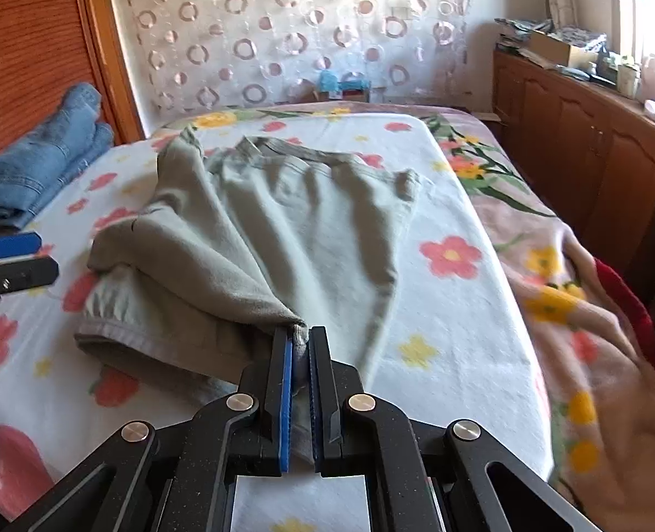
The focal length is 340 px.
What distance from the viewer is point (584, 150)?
1164 mm

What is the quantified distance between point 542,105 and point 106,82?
6.472ft

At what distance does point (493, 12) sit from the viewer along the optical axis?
1648mm

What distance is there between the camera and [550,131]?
140.5 centimetres

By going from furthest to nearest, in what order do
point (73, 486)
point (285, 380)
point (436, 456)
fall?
point (285, 380) → point (436, 456) → point (73, 486)

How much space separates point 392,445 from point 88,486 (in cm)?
6.3

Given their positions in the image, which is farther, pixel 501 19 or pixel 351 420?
pixel 501 19

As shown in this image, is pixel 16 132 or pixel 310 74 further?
pixel 310 74

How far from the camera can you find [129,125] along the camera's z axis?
1.305m

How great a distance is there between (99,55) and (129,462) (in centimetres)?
151.1

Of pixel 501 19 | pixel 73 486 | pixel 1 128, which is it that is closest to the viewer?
pixel 73 486

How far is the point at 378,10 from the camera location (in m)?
1.750

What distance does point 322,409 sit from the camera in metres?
0.081

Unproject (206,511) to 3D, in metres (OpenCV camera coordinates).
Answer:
(-0.019, 0.042, 0.048)

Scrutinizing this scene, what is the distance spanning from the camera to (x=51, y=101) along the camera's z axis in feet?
2.705

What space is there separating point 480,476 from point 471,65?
7.926 feet

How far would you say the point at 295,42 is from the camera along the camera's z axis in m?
1.904

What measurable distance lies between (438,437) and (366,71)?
2300 mm

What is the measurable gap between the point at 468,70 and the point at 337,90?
870 mm

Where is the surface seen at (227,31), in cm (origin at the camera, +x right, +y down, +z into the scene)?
(-59.4, -149.6, 186.0)

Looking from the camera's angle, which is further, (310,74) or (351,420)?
(310,74)

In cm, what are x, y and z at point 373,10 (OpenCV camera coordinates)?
(32.0, -153.3, 175.1)

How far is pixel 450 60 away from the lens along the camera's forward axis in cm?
187.8
